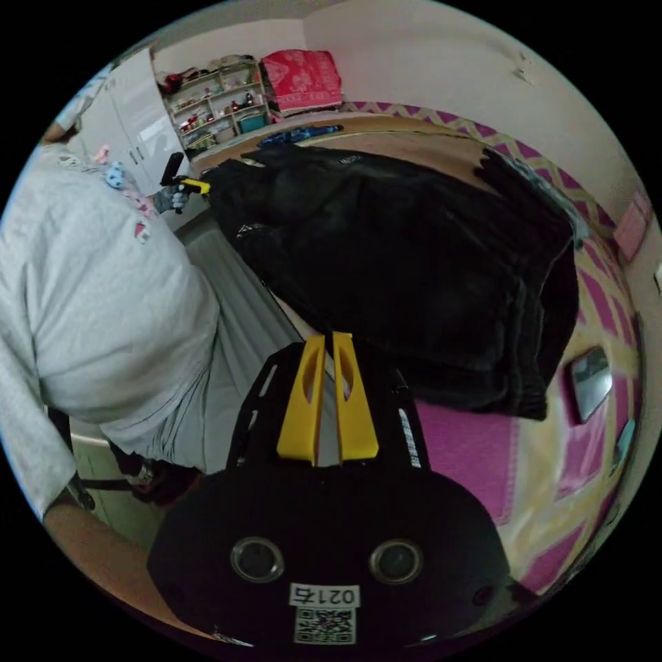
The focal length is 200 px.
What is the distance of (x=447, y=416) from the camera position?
0.660ft

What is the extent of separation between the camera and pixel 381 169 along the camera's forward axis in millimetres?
431

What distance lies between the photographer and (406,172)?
417 mm

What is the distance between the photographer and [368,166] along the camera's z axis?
0.45 metres

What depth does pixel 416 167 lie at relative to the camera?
1.406 ft

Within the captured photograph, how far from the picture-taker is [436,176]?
1.299 ft

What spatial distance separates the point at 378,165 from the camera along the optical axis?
45.0cm
